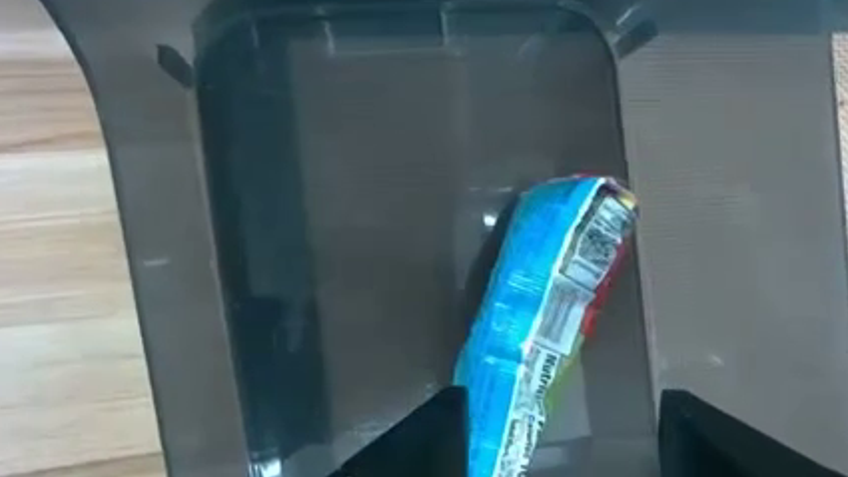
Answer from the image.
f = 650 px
For the fingers to line up with the blue bar at 531,370, the hand should shift 0.4 centimeters to the left.
The approach depth from the fingertips to the blue bar at 531,370 is about 5.3 centimeters.
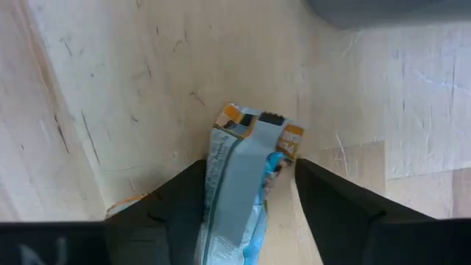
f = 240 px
For the fingers to line up with the light-blue shiny wrapped granola bar at 243,169, the hand should shift 0.7 centimeters to the left.
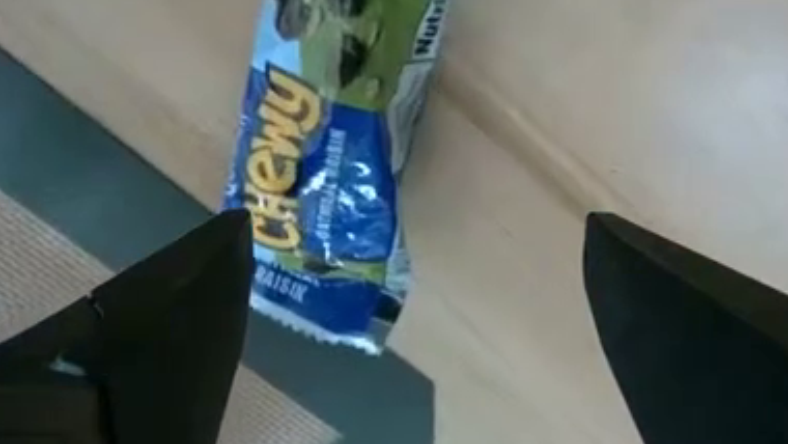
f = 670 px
For the fingers to line up with the green-blue bar at 357,54, the hand should shift 1.0 centimeters to the left.
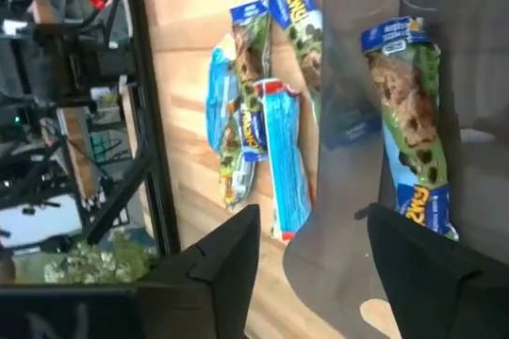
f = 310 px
For the fingers to line up with the green-and-blue bar at 417,122, the hand should shift 5.1 centimeters to the right.
